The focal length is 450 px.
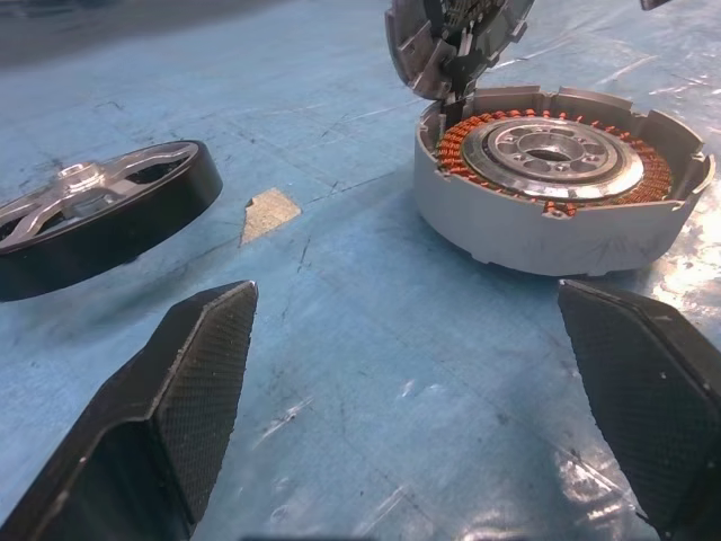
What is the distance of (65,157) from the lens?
22.1cm

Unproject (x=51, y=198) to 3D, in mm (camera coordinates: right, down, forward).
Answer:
(-95, -23, 135)

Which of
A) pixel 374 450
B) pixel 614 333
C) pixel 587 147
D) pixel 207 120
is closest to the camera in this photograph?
pixel 614 333

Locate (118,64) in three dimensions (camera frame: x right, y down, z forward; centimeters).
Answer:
(-18.1, -15.6, 32.9)

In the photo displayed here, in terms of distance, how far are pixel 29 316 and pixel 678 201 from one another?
19.6cm

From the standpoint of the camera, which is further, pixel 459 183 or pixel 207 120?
pixel 207 120

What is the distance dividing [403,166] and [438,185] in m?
0.066

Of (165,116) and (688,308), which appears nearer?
(688,308)

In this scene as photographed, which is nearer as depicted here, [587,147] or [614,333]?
[614,333]

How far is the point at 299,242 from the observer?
16.2 centimetres

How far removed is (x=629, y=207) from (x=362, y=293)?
78 millimetres

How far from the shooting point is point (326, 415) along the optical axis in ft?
0.362

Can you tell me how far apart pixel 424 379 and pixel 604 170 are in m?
0.089

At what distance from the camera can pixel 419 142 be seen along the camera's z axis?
147 millimetres

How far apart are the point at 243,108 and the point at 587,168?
190mm

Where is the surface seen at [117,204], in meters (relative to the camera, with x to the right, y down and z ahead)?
(-0.065, -0.018, 0.118)

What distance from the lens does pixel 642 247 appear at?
0.127 m

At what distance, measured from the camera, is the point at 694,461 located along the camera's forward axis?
0.060 meters

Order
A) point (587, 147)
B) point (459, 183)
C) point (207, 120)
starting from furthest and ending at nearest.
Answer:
point (207, 120) → point (587, 147) → point (459, 183)

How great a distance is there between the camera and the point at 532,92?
0.580 ft

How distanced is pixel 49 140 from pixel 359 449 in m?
0.242

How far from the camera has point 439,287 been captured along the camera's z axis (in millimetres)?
143

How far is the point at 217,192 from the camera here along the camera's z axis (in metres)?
0.148
